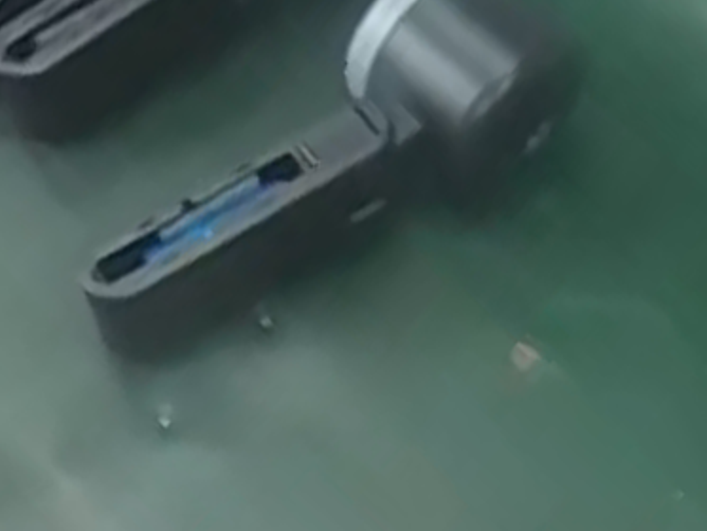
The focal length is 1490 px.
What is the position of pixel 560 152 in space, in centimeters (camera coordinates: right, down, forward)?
(6.6, -3.6, 47.9)

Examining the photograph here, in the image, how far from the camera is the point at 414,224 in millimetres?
467

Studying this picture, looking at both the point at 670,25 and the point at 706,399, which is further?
the point at 670,25

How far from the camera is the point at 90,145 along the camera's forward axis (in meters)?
0.50

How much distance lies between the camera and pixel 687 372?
1.483ft

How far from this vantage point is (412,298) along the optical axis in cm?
46.2

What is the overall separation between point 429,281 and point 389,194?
0.098ft

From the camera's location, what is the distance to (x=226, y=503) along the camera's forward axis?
42.6 centimetres

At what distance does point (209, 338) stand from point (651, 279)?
139 millimetres

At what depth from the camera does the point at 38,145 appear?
0.50 meters

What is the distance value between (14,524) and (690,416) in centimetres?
20.0

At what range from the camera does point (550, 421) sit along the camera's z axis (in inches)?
17.46

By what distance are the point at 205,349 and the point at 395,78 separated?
0.10m

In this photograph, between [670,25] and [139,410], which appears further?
[670,25]

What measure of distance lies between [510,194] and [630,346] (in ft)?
0.20

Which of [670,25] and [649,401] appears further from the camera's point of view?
[670,25]

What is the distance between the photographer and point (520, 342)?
45.8 cm

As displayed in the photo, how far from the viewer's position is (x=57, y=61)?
0.47m

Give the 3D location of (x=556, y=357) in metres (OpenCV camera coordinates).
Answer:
(0.062, 0.028, 0.455)

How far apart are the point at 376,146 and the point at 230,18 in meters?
0.10

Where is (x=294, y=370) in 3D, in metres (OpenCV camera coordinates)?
(-0.018, 0.032, 0.450)
